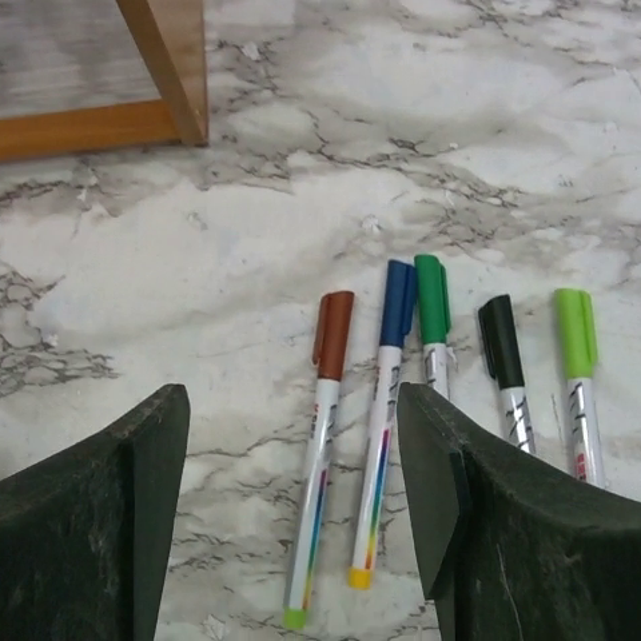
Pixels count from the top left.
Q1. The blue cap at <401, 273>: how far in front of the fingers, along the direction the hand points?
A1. 10.4 cm

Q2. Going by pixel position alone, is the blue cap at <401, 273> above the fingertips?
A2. yes

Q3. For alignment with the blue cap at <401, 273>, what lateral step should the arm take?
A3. right 4.5 cm

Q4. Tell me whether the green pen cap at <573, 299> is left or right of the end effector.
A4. right

